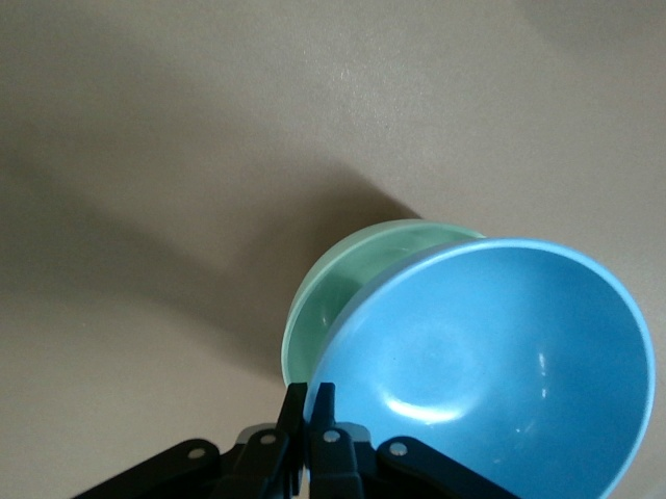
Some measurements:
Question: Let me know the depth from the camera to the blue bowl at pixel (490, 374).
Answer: 17.6 cm.

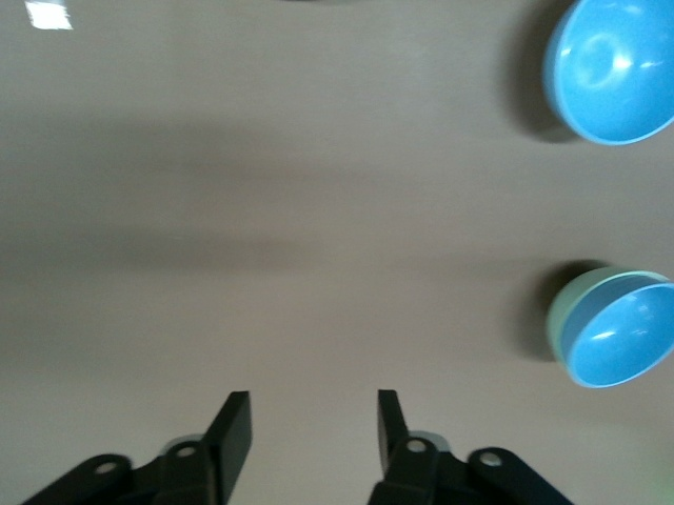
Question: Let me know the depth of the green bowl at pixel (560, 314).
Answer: 41.3 cm.

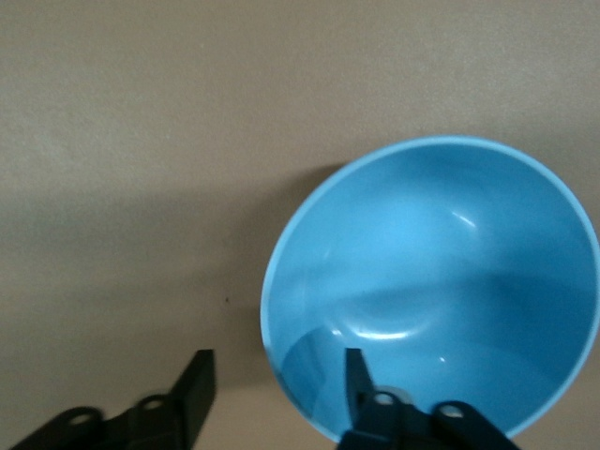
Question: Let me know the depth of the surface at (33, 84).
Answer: 16.9 cm.

